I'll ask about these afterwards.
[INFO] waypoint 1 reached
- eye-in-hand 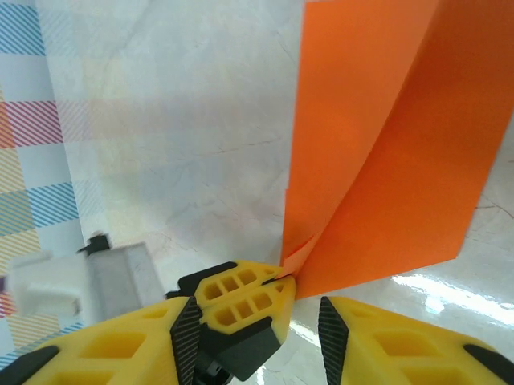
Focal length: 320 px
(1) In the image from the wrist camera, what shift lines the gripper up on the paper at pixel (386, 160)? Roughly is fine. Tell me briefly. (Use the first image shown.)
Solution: 60 millimetres right and 22 millimetres up, roughly.
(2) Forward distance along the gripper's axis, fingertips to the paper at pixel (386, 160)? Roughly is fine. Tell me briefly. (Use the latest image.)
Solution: The paper at pixel (386, 160): 70 millimetres.
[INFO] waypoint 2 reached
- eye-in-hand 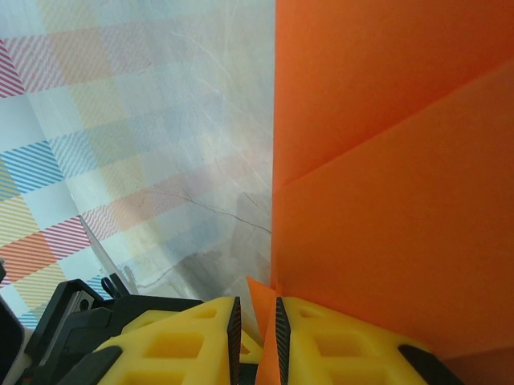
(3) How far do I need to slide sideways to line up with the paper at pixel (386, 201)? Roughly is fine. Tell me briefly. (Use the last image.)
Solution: Roughly 23 millimetres right for the paper at pixel (386, 201).
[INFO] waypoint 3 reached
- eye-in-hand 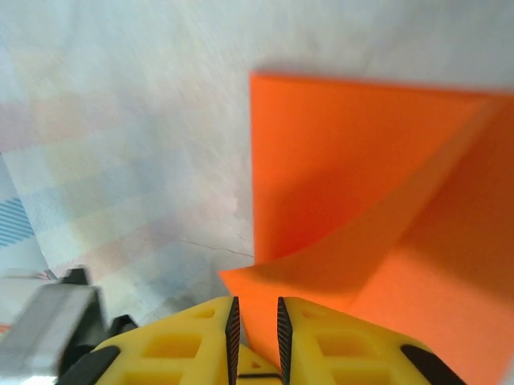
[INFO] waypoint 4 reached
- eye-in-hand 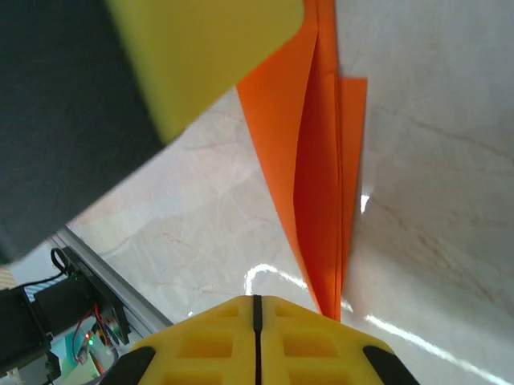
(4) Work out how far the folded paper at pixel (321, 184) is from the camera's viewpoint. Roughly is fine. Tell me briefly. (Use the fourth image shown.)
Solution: 103 millimetres or so.
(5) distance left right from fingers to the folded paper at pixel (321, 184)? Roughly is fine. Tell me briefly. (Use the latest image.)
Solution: Approximately 21 millimetres right.
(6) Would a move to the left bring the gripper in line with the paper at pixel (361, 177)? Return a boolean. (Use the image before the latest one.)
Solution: false
